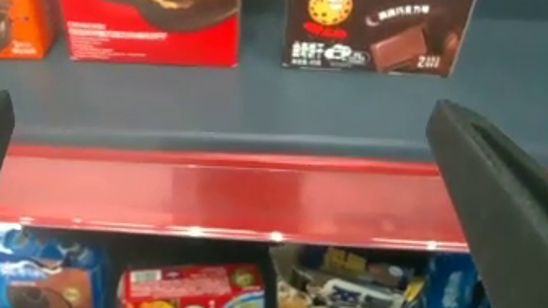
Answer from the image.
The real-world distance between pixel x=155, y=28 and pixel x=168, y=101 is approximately 42mm.
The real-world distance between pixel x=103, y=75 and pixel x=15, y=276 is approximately 379mm.
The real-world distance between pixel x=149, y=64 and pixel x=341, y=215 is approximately 133mm.
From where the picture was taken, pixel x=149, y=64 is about 300mm away.
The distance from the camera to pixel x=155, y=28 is 284mm.
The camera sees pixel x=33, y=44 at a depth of 288mm.
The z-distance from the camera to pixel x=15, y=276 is 563mm.
